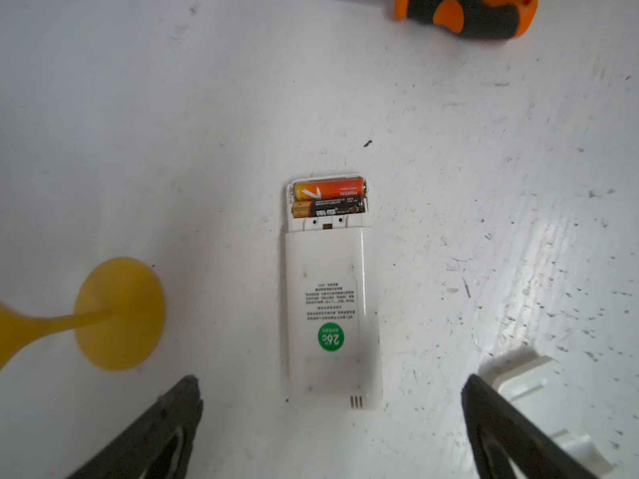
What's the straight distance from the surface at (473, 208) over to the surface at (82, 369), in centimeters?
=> 29
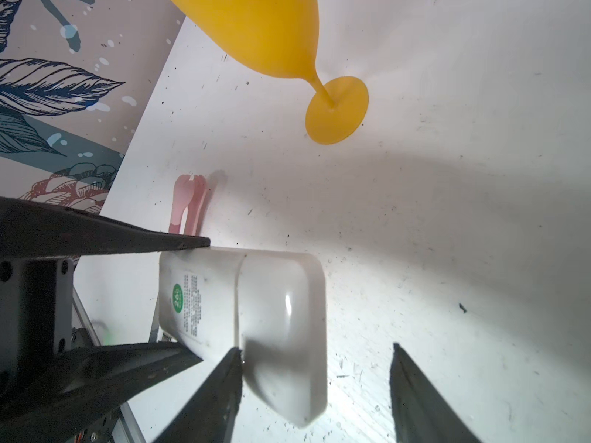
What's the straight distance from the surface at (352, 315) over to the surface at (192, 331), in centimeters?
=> 12
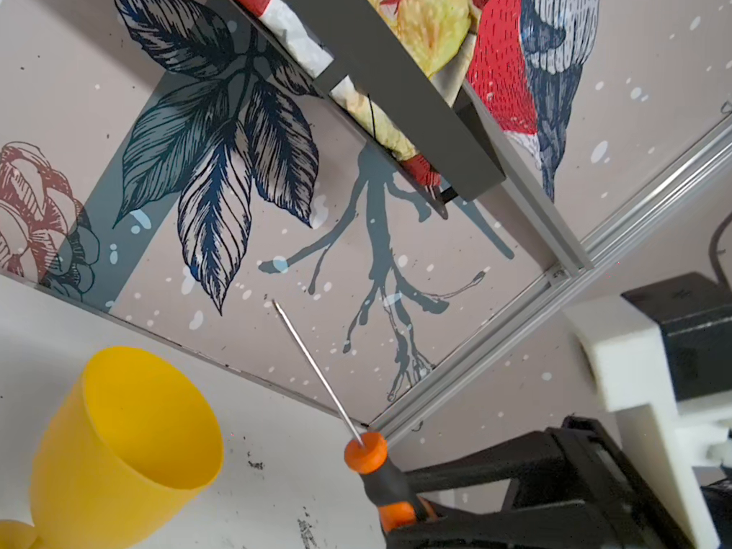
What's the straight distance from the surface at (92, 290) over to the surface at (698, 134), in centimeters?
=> 84
